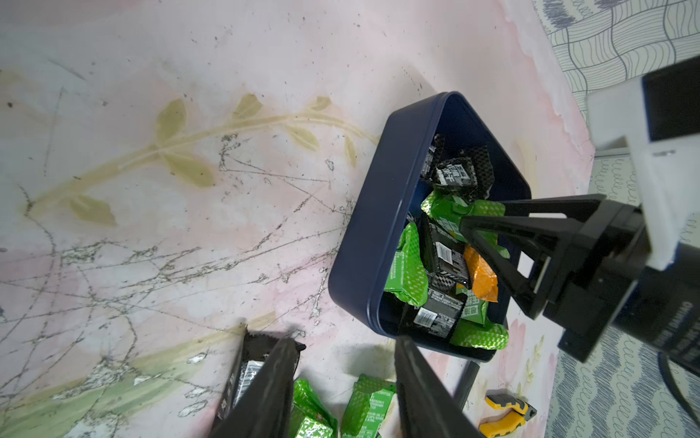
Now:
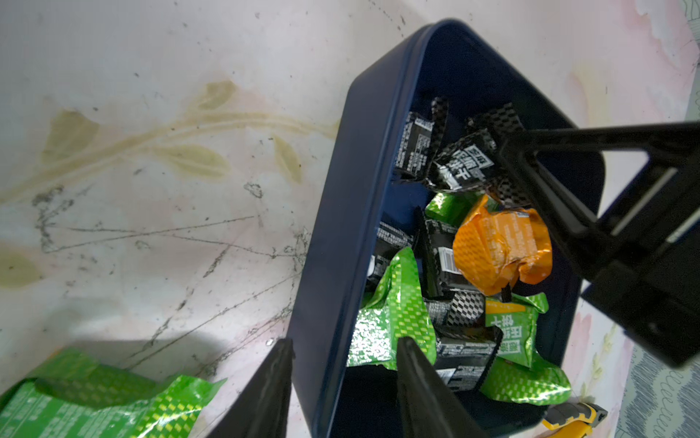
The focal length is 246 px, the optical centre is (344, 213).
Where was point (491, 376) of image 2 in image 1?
[457, 331]
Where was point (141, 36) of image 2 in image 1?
[292, 63]
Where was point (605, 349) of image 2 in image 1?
[536, 358]
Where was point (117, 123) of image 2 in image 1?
[271, 106]
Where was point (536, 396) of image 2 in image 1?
[487, 343]
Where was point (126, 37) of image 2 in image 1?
[285, 62]
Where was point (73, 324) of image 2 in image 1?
[221, 219]
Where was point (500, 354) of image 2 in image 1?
[464, 316]
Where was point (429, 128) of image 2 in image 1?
[433, 150]
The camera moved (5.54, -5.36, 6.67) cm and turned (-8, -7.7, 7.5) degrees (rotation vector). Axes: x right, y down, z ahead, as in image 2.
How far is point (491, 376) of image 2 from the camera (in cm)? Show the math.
Same point in image 1: (457, 331)
Lens distortion: small, but non-square pixels can throw off triangulation
Depth by eye ≈ 18.4 cm
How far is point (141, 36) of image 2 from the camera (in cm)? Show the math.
Same point in image 1: (292, 63)
Lens distortion: small, but non-square pixels can throw off triangulation
Depth by eye ≈ 10.2 cm
